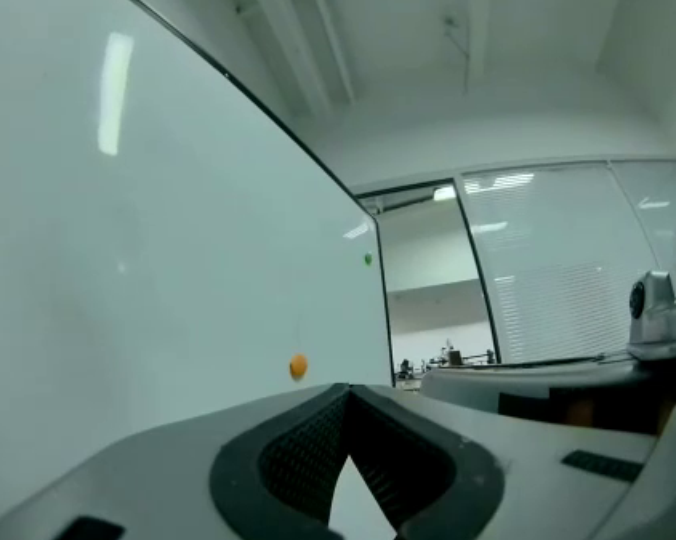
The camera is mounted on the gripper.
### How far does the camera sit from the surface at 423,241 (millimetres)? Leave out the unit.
2998

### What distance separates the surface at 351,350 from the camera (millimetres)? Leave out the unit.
468

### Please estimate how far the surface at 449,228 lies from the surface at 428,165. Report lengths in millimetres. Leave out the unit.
1565

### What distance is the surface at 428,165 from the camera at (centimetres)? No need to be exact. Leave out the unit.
154

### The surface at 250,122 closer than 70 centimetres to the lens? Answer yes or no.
Yes

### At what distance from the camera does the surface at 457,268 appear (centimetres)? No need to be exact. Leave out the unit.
274

